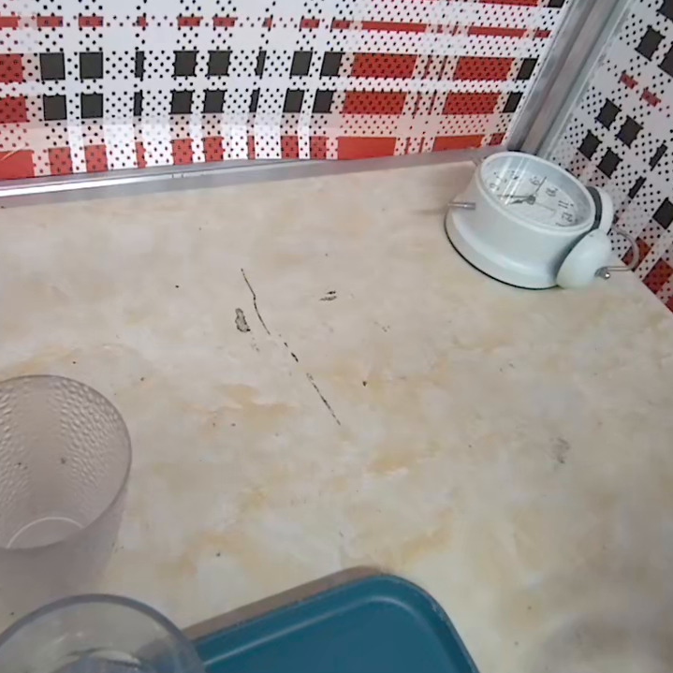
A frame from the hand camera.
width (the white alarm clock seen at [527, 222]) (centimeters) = 12.5
